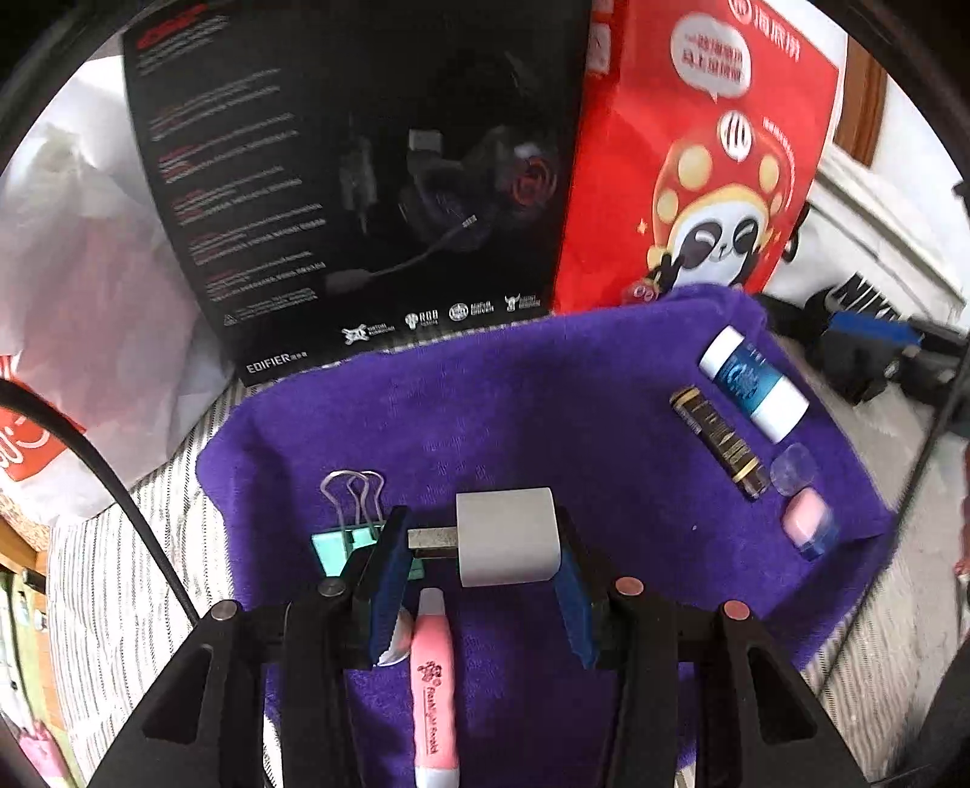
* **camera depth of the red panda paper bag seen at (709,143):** 0.138m
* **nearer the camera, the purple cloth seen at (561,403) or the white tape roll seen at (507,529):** the white tape roll
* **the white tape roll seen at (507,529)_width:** 0.027m
